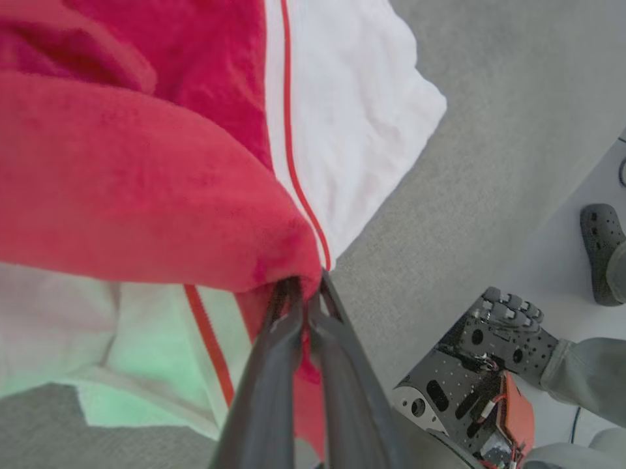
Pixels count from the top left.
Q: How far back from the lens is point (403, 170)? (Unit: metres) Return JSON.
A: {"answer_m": 0.191}
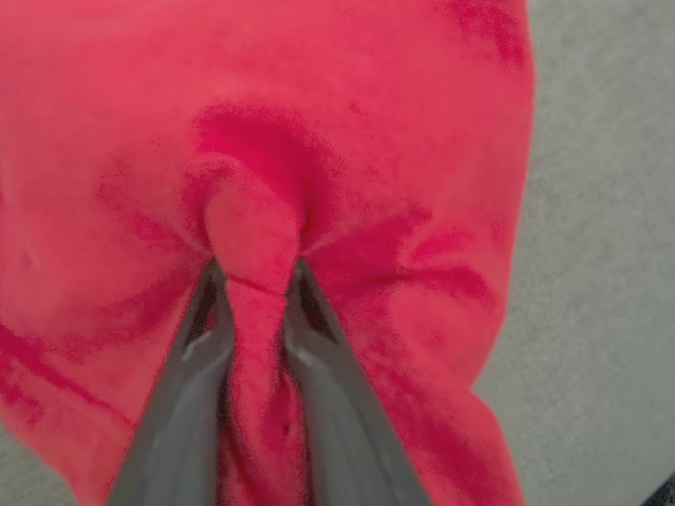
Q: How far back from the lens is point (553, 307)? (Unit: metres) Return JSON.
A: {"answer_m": 0.215}
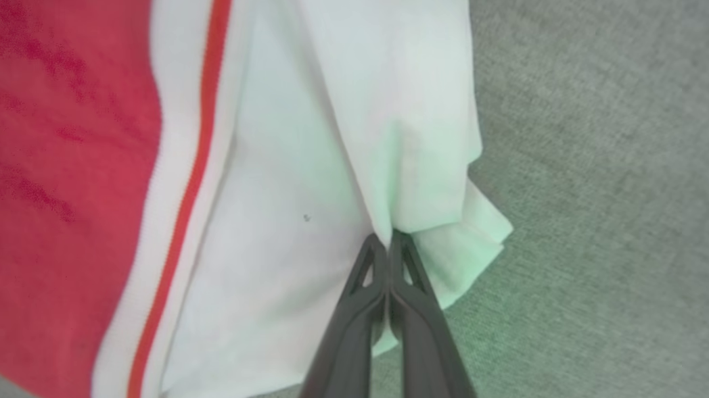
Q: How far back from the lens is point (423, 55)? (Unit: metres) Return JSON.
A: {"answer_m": 0.076}
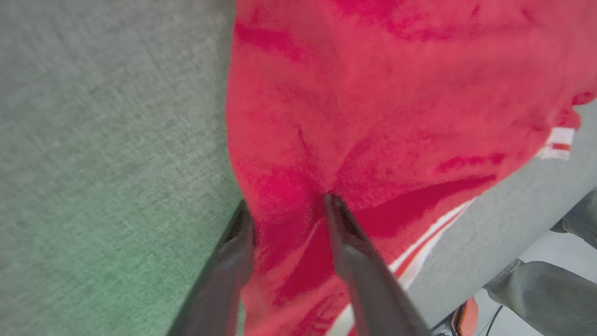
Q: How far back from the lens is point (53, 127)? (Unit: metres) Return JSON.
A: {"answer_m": 0.069}
